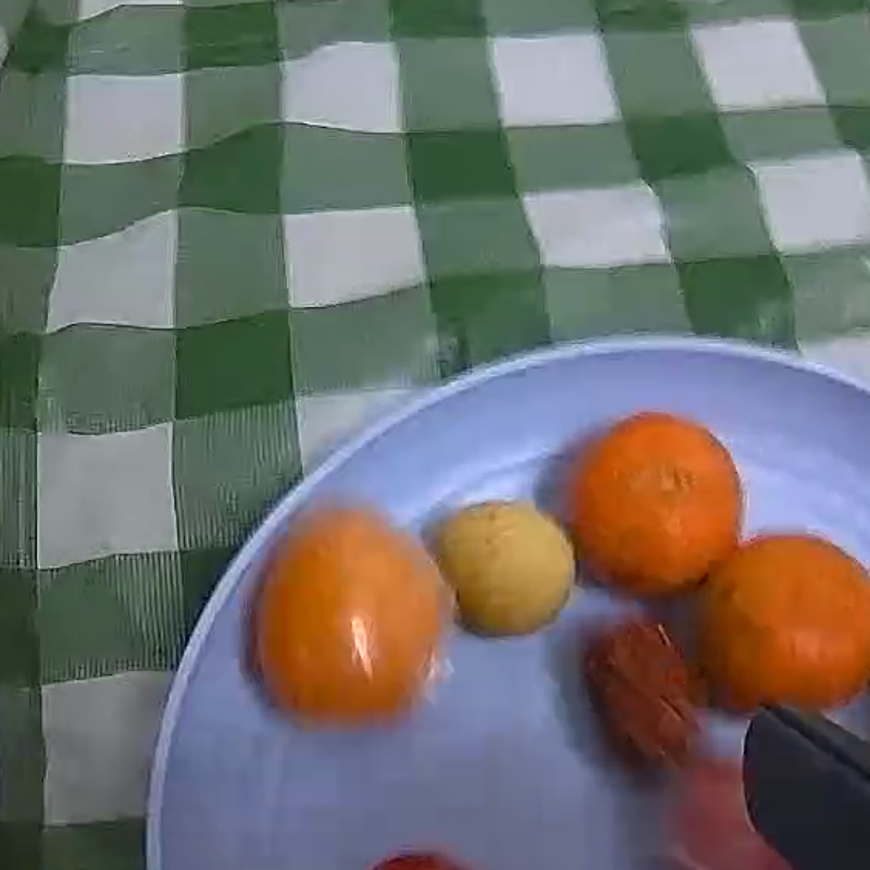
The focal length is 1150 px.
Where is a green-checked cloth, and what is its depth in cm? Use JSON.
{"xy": [568, 19], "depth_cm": 32.1}
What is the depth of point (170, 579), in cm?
24.3
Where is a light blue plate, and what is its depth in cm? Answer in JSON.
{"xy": [537, 790], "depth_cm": 21.4}
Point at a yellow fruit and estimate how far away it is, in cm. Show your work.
Pixel: (502, 569)
Opposite edges: (483, 502), (535, 631)
Size in the image = √((535 - 483)² + (631 - 502)²) = 139 px
True size ≈ 2.8 cm
Depth = focal length × true size / size in the image = 1150 × 2.8 / 139 = 23.2 cm
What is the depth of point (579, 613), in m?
0.229
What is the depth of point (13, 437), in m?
0.256
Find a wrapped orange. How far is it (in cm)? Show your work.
Pixel: (347, 620)
Opposite edges: (350, 508), (350, 725)
Size in the image = 725 - 508 = 217 px
True size ≈ 4.1 cm
Depth = focal length × true size / size in the image = 1150 × 4.1 / 217 = 21.7 cm
